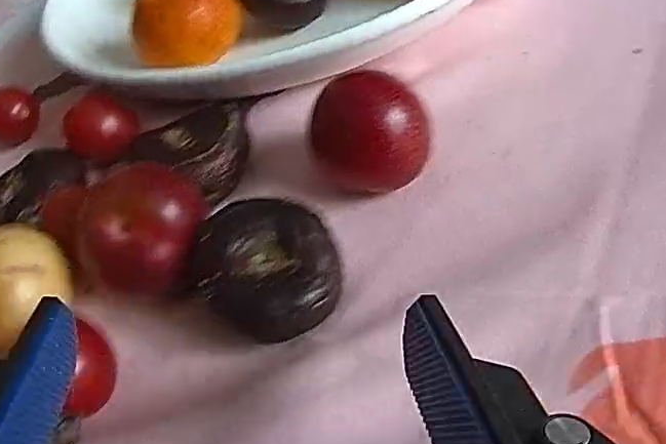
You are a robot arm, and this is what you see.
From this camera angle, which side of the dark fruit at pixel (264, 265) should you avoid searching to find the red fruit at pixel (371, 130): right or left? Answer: Left
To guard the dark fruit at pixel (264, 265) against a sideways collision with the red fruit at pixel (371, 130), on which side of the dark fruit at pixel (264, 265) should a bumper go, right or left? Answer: Right
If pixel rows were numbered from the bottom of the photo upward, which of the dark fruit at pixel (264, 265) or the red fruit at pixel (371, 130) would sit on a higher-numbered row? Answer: The red fruit
